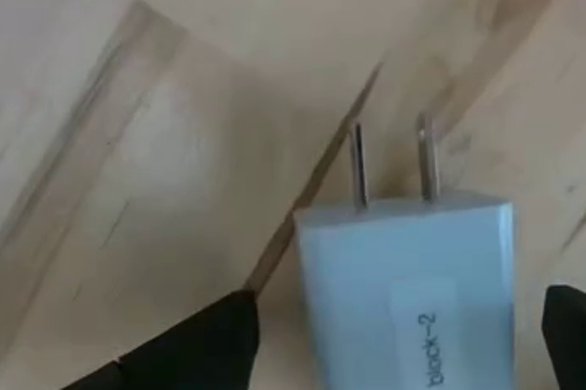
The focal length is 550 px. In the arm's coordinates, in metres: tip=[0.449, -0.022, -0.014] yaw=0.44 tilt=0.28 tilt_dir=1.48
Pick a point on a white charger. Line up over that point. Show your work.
White charger: pixel (407, 260)
Going straight down, the gripper lands at: (414, 317)
Gap right in the picture ~ -0.008 m
Gap up in the picture ~ 0.018 m
Picture right, in the arm's axes = (cos(yaw), sin(yaw)) = (cos(0.44), sin(0.44)) = (0.905, 0.426)
Picture up, in the arm's axes = (-sin(yaw), cos(yaw)) = (-0.426, 0.905)
Move = gap right * picture right + gap up * picture up = -0.008 * (0.905, 0.426) + 0.018 * (-0.426, 0.905) = (-0.015, 0.013) m
Goal = tip + move = (0.449, -0.022) + (-0.015, 0.013) = (0.434, -0.009) m
Distance to move = sqrt((-0.015)**2 + 0.013**2) = 0.01985 m
Lined up before the move (within 0.02 m)? 0.01985 < 0.02, so yes
